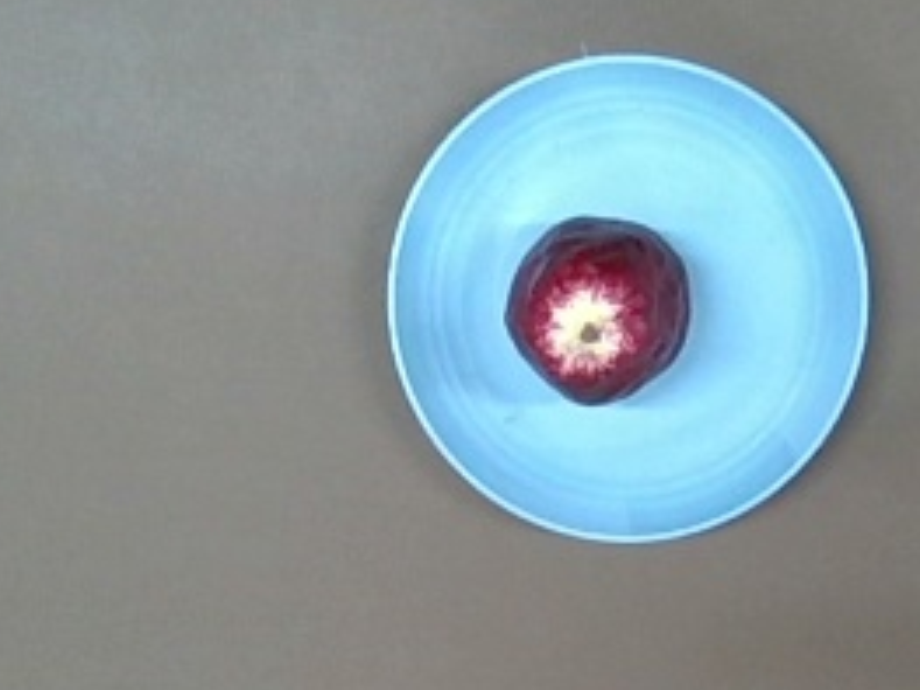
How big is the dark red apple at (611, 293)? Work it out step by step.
Real size ≈ 7.0 cm
Edges: (536, 369), (663, 243)
Size in the image = √((663 − 536)² + (369 − 243)²) = 179 px
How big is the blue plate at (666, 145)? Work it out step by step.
Real size ≈ 20.0 cm
Edges: (627, 57), (627, 541)
Size in the image = 541 − 57 = 484 px
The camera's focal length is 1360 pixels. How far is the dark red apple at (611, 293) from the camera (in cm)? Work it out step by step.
Depth = focal length × real size / size in the image = 1360 × 7.0 / 179 = 53.2 cm
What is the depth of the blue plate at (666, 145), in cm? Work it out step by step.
Depth = focal length × real size / size in the image = 1360 × 20.0 / 484 = 56.2 cm
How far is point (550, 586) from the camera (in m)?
0.617
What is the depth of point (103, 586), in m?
0.621
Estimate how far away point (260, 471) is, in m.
0.607
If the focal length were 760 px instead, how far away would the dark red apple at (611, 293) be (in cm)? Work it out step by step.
Depth = focal length × real size / size in the image = 760 × 7.0 / 179 = 29.7 cm
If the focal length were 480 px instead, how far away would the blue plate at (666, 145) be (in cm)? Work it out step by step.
Depth = focal length × real size / size in the image = 480 × 20.0 / 484 = 19.8 cm
